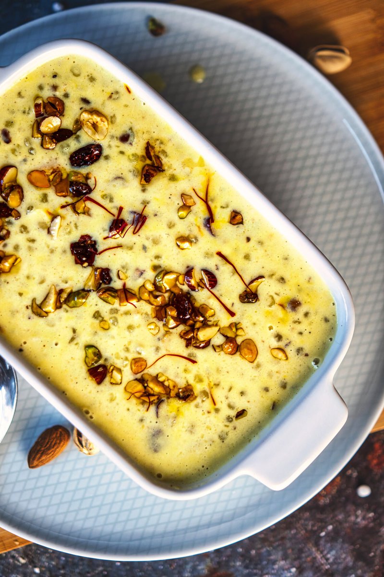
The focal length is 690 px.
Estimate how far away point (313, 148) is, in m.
0.298
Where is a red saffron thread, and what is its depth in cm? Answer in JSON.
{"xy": [173, 355], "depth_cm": 28.4}
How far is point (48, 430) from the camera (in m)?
0.300
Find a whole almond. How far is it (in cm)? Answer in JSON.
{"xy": [48, 446], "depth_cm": 29.6}
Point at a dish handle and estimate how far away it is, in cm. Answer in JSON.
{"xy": [298, 439], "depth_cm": 27.3}
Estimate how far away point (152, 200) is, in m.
0.277
